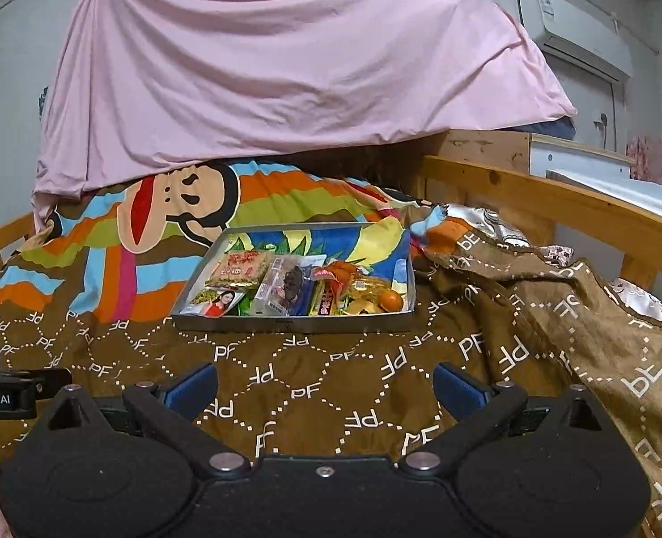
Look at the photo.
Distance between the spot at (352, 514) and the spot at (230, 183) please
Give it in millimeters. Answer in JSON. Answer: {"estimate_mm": 771}
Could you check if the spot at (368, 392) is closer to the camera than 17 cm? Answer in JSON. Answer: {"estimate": false}
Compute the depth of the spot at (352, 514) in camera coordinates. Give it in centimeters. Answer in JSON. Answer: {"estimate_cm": 4.2}
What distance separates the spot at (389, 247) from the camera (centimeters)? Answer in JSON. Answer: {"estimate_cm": 58.7}
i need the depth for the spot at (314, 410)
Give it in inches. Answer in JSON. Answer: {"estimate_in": 11.7}
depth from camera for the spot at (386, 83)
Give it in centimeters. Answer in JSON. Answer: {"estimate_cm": 70.0}
